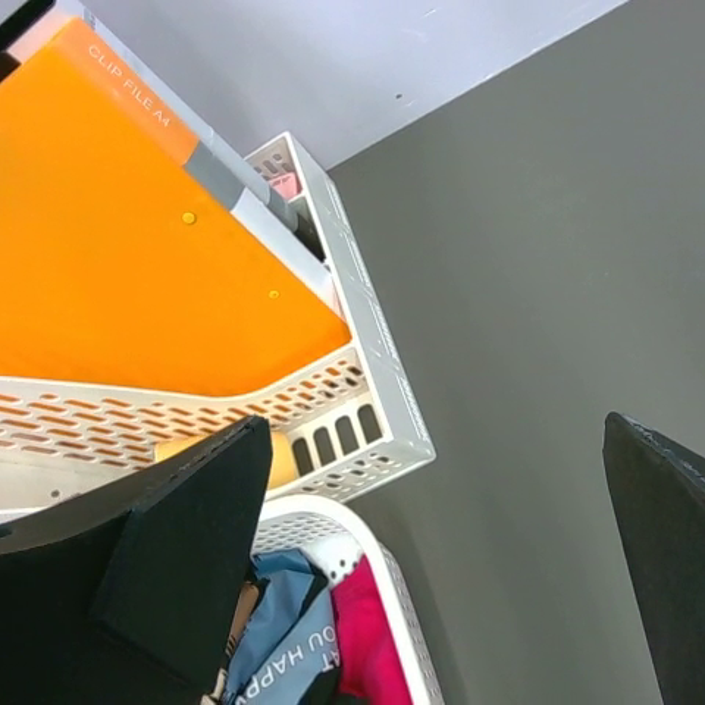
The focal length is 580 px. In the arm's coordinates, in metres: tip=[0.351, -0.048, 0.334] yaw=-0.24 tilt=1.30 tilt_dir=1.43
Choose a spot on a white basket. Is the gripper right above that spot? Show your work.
White basket: pixel (35, 441)
Going straight down, the gripper lands at: (588, 538)
Gap right in the picture ≈ -0.359 m
Gap up in the picture ≈ 0.061 m
Picture right, in the arm's axes = (cos(yaw), sin(yaw)) = (cos(-0.24), sin(-0.24)) = (0.971, -0.238)
Picture up, in the arm's axes = (-sin(yaw), cos(yaw)) = (0.238, 0.971)
Move = gap right × picture right + gap up × picture up = -0.359 × (0.971, -0.238) + 0.061 × (0.238, 0.971) = (-0.334, 0.145) m
Target = tip + move = (0.351, -0.048) + (-0.334, 0.145) = (0.017, 0.097) m
Distance to move = √((-0.334)² + 0.145²) = 0.364 m
Lined up (within 0.02 m)? 0.364 ≥ 0.02, so no
